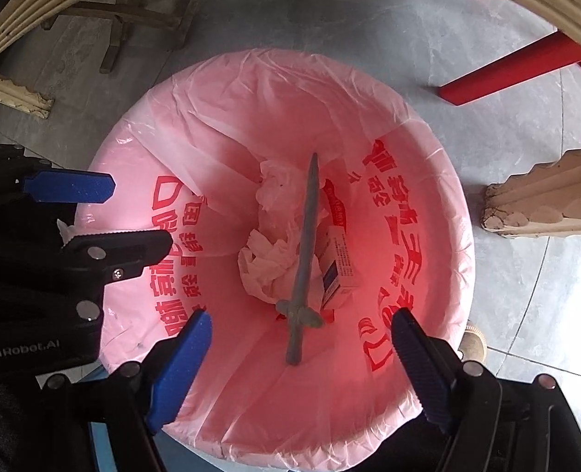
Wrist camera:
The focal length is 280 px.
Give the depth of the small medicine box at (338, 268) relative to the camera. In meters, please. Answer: 0.313 meters
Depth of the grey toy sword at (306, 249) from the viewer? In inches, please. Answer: 10.0 inches
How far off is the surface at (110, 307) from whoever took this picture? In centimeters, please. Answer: 18.4 centimeters
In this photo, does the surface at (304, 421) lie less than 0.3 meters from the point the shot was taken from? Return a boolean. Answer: true
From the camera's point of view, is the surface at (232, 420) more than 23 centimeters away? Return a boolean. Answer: false
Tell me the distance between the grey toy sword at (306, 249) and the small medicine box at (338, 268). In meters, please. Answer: 0.075 meters
